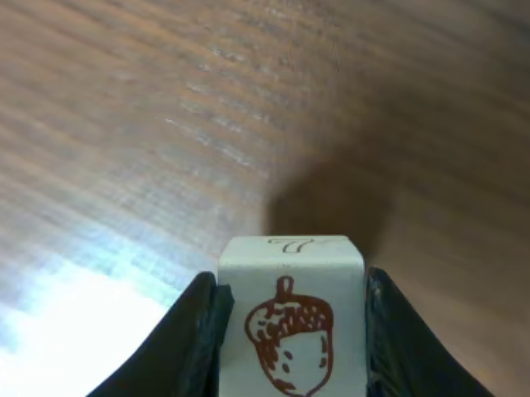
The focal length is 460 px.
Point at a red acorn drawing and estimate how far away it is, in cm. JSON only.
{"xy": [290, 322], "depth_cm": 9.2}
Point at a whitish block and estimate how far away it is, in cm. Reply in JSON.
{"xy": [293, 356], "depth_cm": 9.1}
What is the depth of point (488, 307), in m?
0.137
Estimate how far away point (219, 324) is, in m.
0.088
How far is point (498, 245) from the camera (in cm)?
13.7
